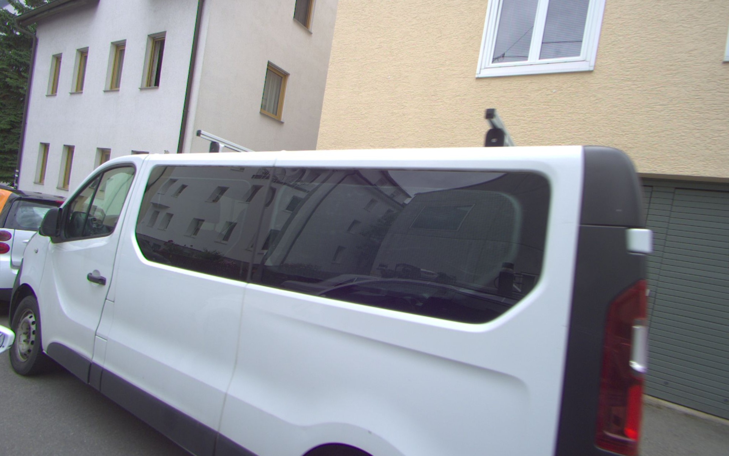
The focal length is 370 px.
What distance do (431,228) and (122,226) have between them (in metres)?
2.19

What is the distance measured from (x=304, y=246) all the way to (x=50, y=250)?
273 cm

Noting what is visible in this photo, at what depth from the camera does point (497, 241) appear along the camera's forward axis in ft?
4.17

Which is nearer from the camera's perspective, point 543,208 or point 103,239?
point 543,208

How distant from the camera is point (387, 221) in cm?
149

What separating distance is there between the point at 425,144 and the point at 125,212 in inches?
86.4

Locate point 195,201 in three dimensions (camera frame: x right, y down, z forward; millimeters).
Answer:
(-1047, -214, 2301)

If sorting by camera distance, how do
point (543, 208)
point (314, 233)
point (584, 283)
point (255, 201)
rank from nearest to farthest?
point (543, 208) < point (584, 283) < point (314, 233) < point (255, 201)

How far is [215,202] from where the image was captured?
211 cm

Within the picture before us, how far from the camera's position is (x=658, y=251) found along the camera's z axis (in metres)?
1.13

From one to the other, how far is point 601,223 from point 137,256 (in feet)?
8.22

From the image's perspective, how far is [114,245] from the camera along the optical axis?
2.54 metres

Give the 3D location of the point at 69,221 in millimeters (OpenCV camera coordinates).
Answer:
(-2465, -134, 3115)

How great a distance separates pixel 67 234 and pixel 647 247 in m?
3.85

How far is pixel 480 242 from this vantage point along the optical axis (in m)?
1.31

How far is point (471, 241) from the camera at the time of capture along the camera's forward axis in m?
1.31

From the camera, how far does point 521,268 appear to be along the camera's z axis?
125 centimetres

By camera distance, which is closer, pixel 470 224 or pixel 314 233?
pixel 470 224

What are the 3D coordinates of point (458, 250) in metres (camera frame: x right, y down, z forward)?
(0.33, 0.04, 1.34)

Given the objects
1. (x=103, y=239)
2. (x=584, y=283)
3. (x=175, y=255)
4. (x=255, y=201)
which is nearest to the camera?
(x=584, y=283)

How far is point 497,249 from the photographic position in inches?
50.8

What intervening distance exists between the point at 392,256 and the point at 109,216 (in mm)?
2274

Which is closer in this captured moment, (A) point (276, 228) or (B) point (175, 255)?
(A) point (276, 228)
